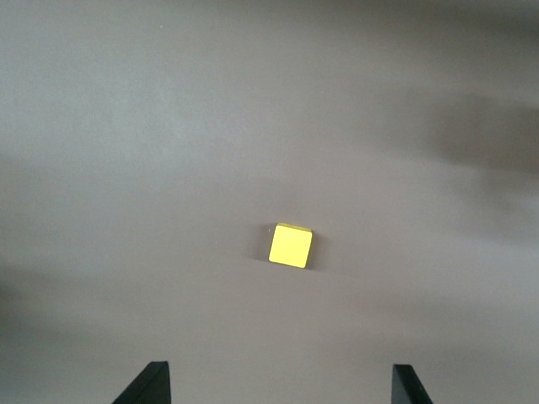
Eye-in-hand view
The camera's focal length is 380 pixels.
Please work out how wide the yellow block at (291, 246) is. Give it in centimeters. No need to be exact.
5 centimeters

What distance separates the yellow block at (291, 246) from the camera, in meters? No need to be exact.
0.51 meters

